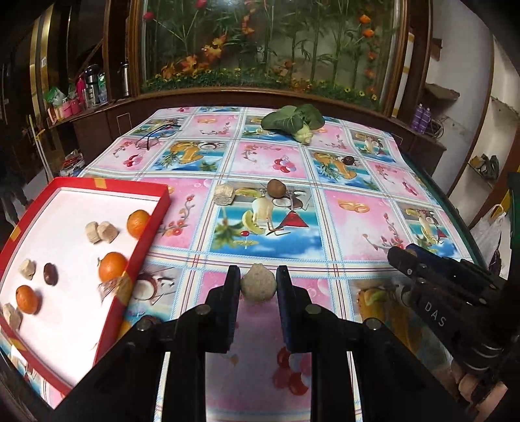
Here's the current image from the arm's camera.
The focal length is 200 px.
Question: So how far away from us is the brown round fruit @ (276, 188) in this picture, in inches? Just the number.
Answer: 10.0

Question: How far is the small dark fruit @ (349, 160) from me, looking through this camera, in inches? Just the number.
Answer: 14.1

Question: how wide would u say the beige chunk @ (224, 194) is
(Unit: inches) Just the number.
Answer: 1.0

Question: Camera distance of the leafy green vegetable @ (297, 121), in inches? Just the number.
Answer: 15.3

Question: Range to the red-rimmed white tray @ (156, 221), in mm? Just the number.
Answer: 204

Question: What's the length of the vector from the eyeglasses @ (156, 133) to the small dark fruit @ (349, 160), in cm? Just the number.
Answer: 44.7

